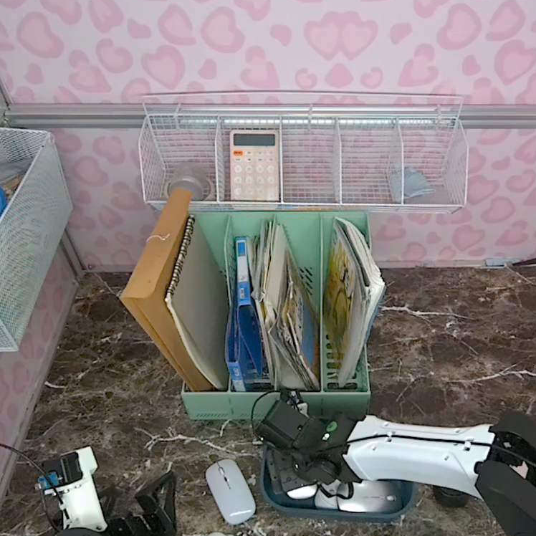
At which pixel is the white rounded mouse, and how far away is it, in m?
(235, 500), 0.877 m
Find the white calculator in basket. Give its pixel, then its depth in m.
(254, 153), 0.953 m
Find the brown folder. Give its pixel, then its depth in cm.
(144, 295), 73.7 cm
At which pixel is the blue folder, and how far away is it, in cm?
(245, 347), 95.2 cm
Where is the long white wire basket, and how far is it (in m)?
(284, 150), 1.005 m
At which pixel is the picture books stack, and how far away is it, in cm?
(279, 279), 89.6 cm
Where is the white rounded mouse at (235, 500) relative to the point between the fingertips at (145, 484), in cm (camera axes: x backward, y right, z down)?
-18.8, 9.1, 8.7
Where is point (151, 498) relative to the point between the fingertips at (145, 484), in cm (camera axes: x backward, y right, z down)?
9.6, 3.6, -1.6
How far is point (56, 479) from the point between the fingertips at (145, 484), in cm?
14.2
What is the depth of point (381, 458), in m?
0.60
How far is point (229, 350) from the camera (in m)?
0.89
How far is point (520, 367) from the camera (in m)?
1.06
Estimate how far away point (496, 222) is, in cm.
118.1
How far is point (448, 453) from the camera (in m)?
0.54
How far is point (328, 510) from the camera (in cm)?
85.9
